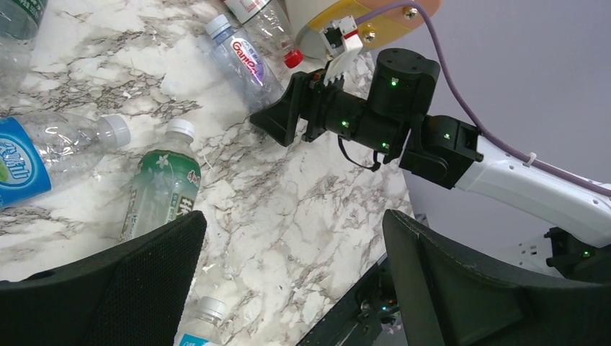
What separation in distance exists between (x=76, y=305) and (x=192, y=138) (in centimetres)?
30.3

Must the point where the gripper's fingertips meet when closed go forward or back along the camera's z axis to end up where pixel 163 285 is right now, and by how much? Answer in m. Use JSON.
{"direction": "back", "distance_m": 0.043}

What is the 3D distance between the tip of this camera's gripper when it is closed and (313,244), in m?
0.404

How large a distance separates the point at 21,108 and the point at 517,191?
510 mm

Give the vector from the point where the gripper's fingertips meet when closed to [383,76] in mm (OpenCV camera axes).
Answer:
(88, -125, 183)

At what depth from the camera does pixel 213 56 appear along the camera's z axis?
44.4cm

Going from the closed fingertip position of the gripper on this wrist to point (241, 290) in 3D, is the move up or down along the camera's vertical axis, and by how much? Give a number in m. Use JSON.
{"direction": "down", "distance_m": 0.134}

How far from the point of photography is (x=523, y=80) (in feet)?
2.224

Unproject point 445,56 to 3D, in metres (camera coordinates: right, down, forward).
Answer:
(0.335, -0.294, 0.757)

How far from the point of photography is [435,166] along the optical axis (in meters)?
0.351

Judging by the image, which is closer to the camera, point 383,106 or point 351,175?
point 383,106

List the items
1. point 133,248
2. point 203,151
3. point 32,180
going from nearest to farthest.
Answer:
point 133,248, point 32,180, point 203,151

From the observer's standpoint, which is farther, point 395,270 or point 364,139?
point 364,139

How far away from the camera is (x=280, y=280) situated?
1.556 feet

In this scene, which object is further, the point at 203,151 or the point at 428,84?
the point at 203,151

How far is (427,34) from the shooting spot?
0.770 m

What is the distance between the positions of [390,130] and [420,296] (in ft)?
0.972

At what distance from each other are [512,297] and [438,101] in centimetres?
82.2

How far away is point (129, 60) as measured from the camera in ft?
1.164

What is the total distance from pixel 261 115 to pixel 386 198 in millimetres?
435

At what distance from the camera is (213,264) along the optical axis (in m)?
0.395

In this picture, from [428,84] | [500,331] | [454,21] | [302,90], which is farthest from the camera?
[454,21]

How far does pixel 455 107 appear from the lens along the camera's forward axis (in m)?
0.773

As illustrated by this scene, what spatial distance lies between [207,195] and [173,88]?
0.142m

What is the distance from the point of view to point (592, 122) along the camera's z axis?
0.628 meters

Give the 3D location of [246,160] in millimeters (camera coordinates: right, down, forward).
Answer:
(-90, -24, 460)

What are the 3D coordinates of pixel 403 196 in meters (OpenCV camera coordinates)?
(0.254, 0.052, 0.837)
